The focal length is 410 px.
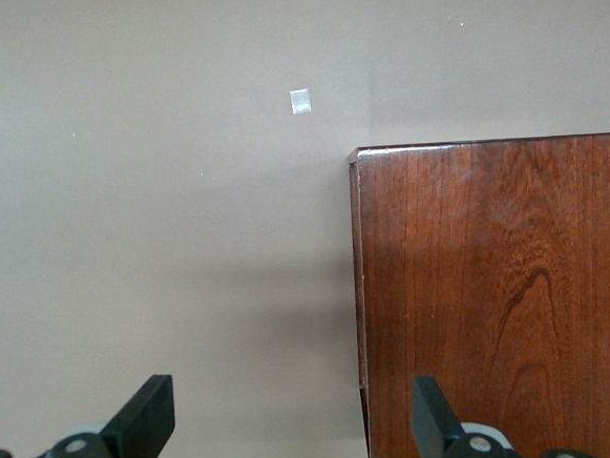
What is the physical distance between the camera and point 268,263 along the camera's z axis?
574 millimetres

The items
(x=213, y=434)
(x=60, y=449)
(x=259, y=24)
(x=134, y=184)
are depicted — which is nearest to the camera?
(x=60, y=449)

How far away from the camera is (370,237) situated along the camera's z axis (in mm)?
353

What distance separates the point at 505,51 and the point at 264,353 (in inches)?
20.67

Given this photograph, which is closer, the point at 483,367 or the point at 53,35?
the point at 483,367

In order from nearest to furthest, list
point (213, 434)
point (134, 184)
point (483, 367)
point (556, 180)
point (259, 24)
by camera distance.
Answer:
1. point (556, 180)
2. point (483, 367)
3. point (259, 24)
4. point (134, 184)
5. point (213, 434)

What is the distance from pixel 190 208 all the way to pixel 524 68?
48.1 cm

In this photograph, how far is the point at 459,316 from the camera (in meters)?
0.359

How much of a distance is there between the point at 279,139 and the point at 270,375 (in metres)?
0.341

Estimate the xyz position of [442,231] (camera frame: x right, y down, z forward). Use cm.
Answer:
(11.9, 0.2, 34.9)

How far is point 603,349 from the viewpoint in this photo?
357 mm

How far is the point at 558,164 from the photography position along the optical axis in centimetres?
33.7

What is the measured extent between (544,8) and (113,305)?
2.315ft

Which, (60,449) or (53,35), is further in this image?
(53,35)

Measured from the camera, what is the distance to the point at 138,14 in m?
0.537

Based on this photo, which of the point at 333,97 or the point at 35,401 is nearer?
the point at 333,97

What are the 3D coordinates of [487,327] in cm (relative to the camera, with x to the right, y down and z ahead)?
(16.5, 8.9, 35.9)

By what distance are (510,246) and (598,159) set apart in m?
0.102

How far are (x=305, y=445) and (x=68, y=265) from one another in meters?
0.440

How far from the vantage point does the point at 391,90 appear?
0.534 meters

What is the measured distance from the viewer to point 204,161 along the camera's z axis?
559 millimetres

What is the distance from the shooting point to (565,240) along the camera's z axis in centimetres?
34.5

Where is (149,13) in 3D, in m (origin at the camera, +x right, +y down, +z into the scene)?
(-0.201, -0.279, 0.536)
